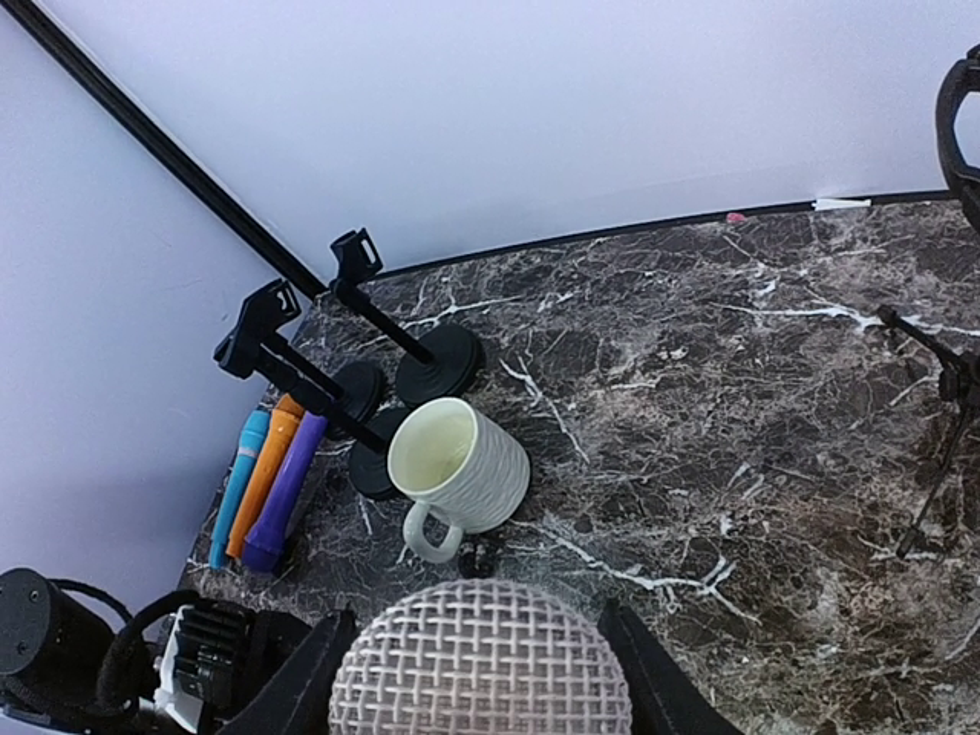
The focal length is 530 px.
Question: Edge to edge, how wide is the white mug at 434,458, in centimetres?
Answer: 11.7 centimetres

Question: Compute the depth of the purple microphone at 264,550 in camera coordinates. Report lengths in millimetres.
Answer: 546 millimetres

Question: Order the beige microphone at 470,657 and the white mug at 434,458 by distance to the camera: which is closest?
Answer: the beige microphone

